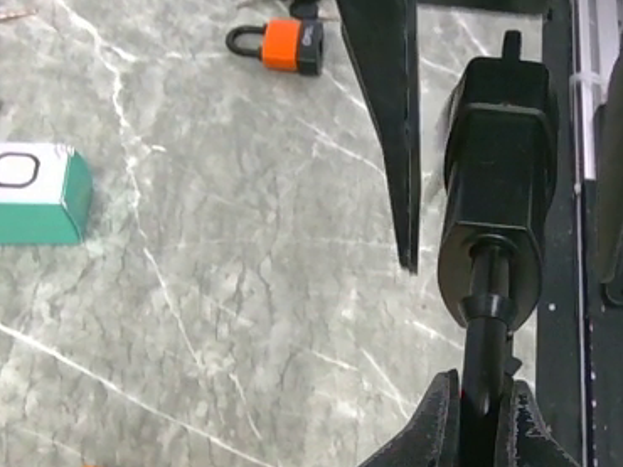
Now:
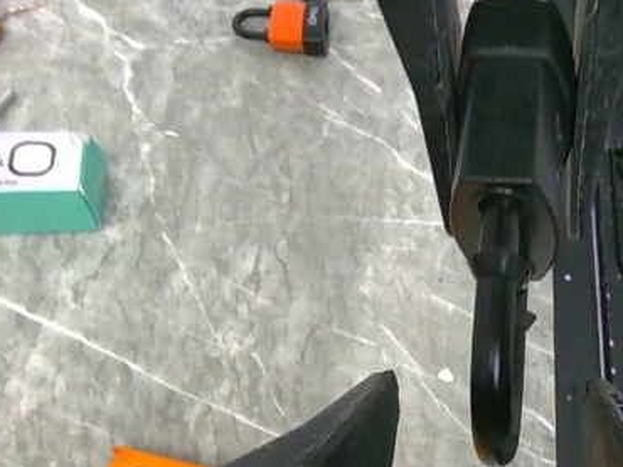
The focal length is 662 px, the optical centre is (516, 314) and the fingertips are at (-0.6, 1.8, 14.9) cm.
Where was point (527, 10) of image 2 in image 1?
[521, 70]
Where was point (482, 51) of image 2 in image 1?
[479, 105]
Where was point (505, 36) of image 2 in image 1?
[501, 92]
